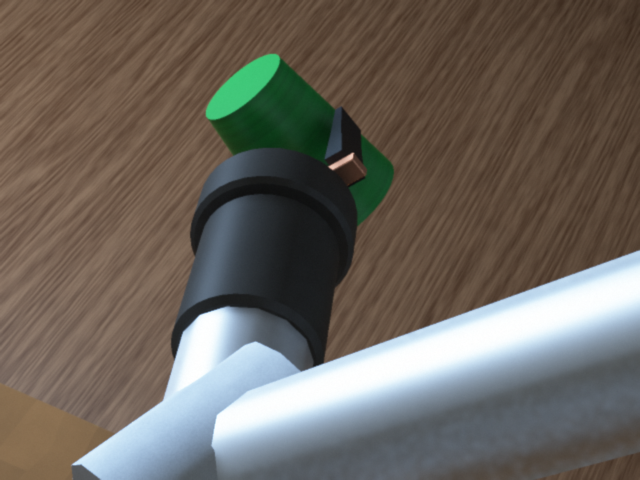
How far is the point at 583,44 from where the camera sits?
2.758 m

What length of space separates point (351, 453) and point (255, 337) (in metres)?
0.103

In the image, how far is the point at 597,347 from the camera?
342 mm

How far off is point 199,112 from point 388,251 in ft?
1.922

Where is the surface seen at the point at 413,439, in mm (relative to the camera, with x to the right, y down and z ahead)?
(30, 63, 376)

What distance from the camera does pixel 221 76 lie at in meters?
2.714

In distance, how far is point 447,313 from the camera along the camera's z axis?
2.219m

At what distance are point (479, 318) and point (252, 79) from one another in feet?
0.919

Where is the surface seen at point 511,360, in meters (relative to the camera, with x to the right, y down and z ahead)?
(0.058, 0.036, 0.358)

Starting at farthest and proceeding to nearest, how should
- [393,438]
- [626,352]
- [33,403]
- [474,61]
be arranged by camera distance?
[474,61] > [33,403] > [393,438] > [626,352]

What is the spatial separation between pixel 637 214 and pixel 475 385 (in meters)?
2.103

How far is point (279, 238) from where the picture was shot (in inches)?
20.69

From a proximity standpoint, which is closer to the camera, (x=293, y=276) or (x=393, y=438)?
(x=393, y=438)

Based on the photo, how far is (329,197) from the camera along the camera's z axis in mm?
556

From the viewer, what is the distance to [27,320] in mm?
2235

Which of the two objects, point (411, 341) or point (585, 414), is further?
point (411, 341)

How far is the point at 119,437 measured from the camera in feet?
1.430

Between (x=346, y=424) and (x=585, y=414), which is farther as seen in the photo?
(x=346, y=424)

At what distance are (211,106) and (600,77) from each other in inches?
85.67

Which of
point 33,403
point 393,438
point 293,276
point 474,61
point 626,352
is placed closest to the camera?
point 626,352

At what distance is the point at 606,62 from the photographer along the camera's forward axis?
2.710 metres

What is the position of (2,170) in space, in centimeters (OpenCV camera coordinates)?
(-67.3, -14.7, 251.9)

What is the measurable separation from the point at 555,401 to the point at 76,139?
232.4cm
